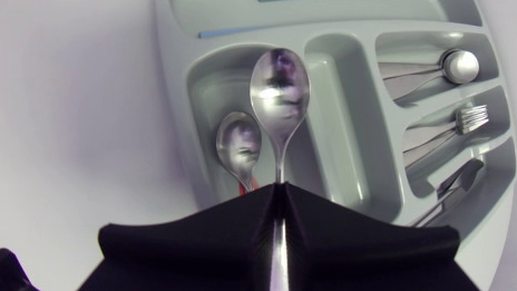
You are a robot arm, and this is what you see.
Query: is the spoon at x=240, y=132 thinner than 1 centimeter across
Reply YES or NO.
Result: NO
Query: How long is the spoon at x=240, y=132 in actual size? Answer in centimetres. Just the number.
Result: 3.6
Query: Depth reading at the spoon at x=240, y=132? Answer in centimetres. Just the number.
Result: 14.2
